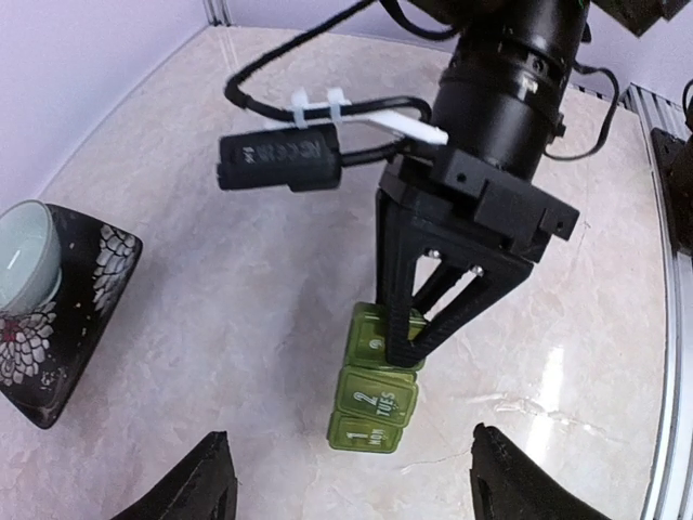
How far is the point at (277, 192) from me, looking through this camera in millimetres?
349
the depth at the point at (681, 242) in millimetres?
287
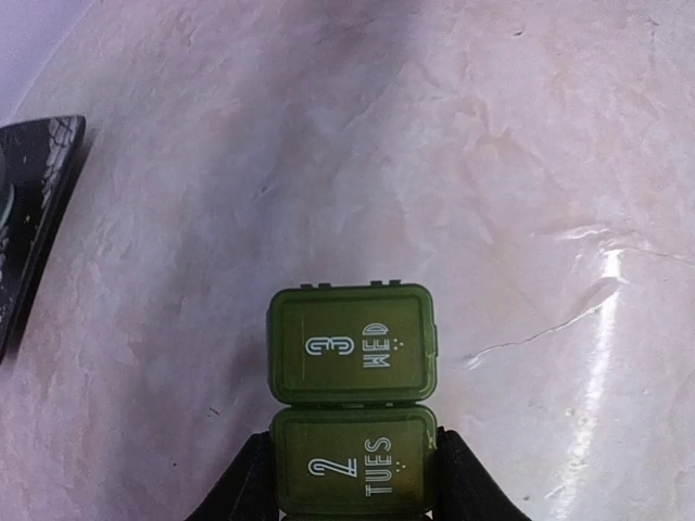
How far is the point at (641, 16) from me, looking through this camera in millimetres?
176
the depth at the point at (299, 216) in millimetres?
177
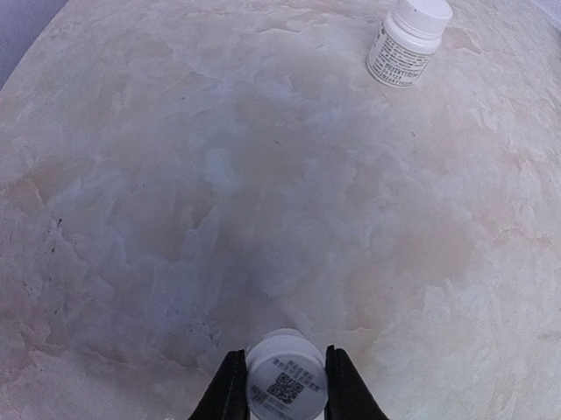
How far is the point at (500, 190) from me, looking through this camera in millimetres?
159
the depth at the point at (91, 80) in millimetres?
160
